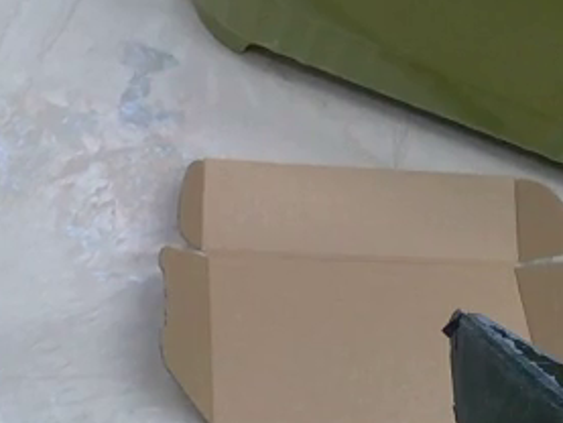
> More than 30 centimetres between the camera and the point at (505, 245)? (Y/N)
Y.
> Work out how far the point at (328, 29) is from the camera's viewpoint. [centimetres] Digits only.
40.6
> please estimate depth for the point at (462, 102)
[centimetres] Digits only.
42.8
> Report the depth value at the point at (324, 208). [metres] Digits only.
0.430
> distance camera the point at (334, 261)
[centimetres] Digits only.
41.7
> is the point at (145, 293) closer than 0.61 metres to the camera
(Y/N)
Y.
